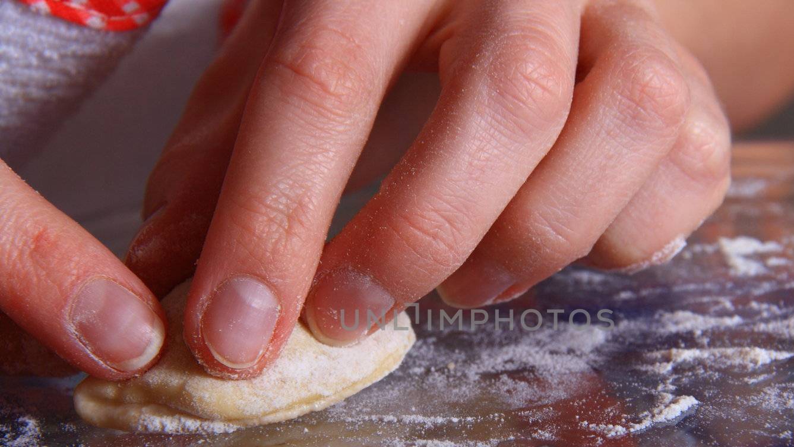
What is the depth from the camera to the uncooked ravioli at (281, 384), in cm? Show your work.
Opposite edges: (82, 380), (382, 378)
Physical span parallel to the image plane ≈ 4.6 cm
Span in pixels = √((382 − 82)² + (380 − 378)²) = 300 px
Focal length ≈ 1910 px
Depth = focal length × physical span / span in pixels = 1910 × 4.6 / 300 = 29.3 cm
